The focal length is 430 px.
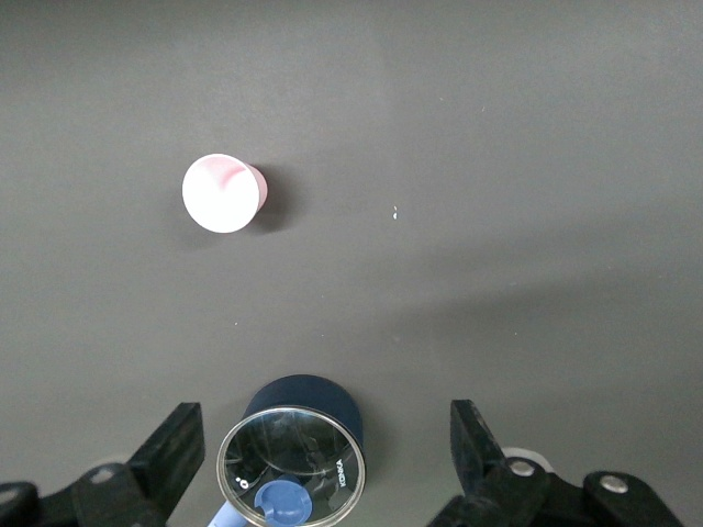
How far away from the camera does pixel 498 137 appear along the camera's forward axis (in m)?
0.47

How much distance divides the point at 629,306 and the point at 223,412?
529 millimetres

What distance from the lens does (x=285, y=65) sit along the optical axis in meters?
0.46

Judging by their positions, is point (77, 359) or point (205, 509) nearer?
point (77, 359)

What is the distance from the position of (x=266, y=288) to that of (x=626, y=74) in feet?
1.52

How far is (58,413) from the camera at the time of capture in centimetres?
56.9

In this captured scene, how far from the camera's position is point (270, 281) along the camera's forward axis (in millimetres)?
517

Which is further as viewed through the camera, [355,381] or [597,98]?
[355,381]

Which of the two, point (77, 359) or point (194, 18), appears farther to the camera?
point (77, 359)

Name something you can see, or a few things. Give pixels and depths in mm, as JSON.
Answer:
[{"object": "cup", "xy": [221, 193], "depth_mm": 482}]

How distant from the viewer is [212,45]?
0.46 meters

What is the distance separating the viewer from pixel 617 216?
0.48 metres

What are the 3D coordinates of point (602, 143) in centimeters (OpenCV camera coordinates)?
(27.3, -13.8, 46.6)

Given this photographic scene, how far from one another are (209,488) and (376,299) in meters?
0.36

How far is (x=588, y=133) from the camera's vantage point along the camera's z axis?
464mm

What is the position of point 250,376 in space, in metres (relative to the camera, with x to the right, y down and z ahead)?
(-0.134, 0.139, 0.547)

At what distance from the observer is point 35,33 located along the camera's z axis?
45.8cm

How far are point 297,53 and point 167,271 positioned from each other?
11.62 inches
